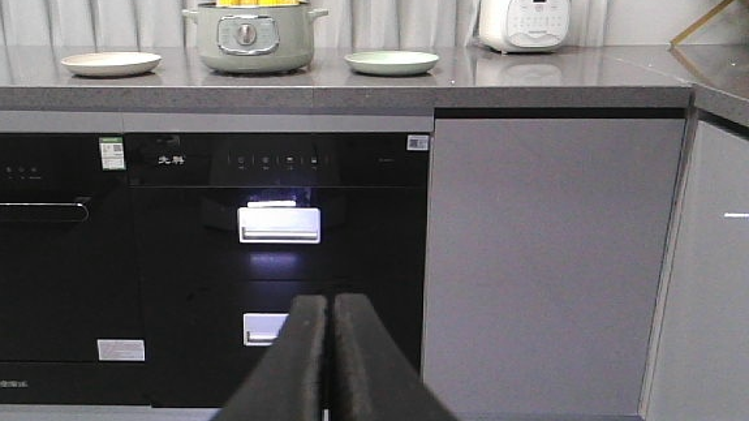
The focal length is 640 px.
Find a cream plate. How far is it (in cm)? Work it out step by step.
Location: (142, 61)
Edge pixels: (63, 64), (156, 64)
Span in the image = 156 - 63 = 93 px
Physical span ≈ 17.9 cm
Distance from the camera = focal length · physical span / span in the image = 640 · 17.9 / 93 = 123.2 cm
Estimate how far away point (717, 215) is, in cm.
111.1
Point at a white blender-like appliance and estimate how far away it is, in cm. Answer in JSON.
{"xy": [524, 5], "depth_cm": 153.6}
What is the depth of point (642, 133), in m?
1.204
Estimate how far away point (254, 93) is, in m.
1.195
